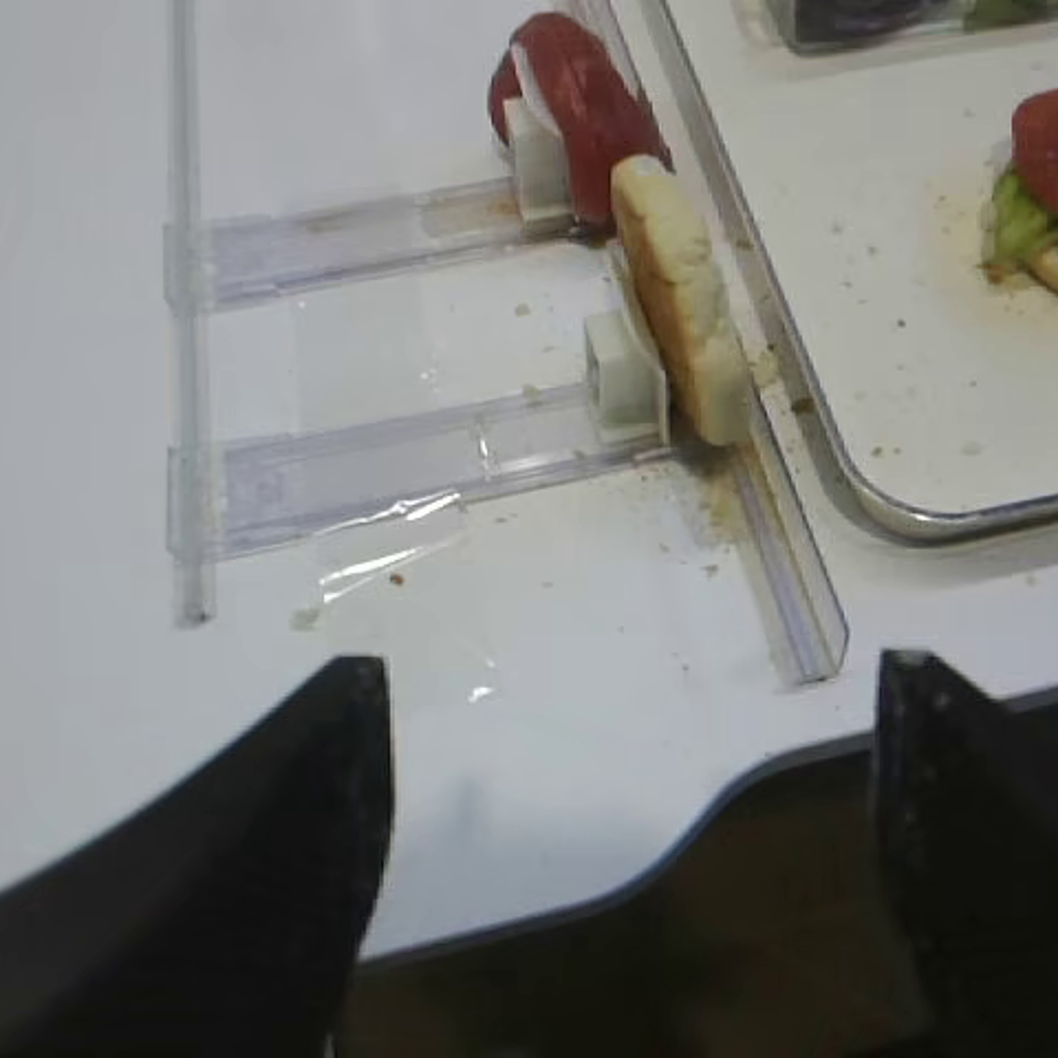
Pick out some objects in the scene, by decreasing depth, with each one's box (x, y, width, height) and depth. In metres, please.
clear plastic container: [168, 0, 678, 683]; 0.368 m
red tomato slice: [489, 13, 181, 216]; 0.355 m
clear plastic dispenser rack: [165, 0, 684, 685]; 0.336 m
bread bun: [613, 156, 139, 289]; 0.272 m

